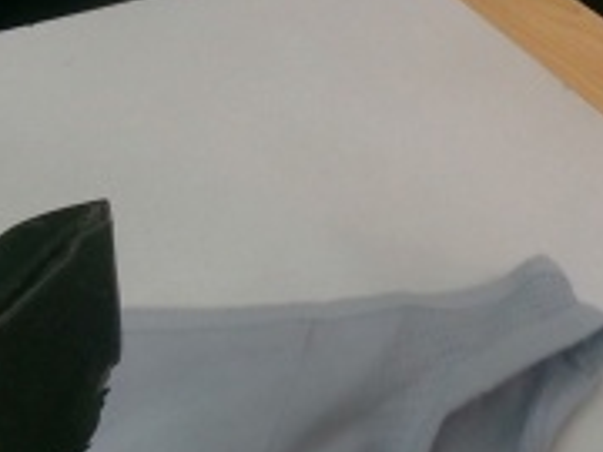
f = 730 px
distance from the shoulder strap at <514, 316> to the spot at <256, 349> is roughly 10 centimetres
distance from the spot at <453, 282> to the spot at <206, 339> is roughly 10 centimetres
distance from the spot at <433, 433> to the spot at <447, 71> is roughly 24 centimetres
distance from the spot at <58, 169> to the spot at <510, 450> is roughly 24 centimetres
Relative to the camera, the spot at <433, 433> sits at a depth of 23 centimetres.
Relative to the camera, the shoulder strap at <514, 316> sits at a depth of 27 centimetres.
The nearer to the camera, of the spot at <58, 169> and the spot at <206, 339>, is the spot at <206, 339>.
